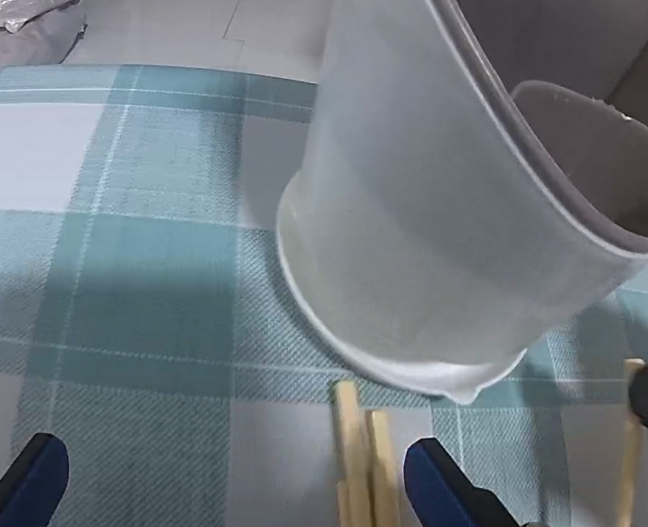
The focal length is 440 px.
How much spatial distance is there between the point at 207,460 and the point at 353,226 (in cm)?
8.4

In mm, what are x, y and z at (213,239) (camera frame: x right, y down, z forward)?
(-43, -10, 171)

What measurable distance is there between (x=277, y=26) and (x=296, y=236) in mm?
1170

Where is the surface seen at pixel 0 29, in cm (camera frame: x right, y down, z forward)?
(-66.0, -55.7, 67.9)

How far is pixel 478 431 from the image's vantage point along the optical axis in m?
0.158

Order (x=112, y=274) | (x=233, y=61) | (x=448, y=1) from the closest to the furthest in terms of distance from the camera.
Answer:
(x=448, y=1), (x=112, y=274), (x=233, y=61)

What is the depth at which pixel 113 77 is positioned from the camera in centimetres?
21.2

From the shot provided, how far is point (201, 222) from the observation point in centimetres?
17.3

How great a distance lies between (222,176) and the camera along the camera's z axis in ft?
0.623

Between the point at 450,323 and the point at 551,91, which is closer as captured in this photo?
the point at 551,91

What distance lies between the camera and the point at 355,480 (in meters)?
0.134

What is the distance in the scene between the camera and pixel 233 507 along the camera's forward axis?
11.9 cm

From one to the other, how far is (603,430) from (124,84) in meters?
0.306

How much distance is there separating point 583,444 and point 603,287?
121 millimetres

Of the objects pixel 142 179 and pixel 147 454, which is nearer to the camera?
pixel 147 454

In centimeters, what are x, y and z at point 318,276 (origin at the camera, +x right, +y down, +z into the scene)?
(-0.2, 0.4, 14.2)

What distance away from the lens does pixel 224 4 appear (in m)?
1.131

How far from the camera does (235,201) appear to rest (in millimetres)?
185

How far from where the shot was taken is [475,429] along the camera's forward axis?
0.520 feet

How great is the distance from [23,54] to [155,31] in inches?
14.74

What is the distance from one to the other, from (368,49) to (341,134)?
0.99 inches

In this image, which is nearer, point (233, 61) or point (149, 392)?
point (149, 392)

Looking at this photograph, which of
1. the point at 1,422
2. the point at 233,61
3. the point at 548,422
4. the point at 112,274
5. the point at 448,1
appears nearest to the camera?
the point at 448,1
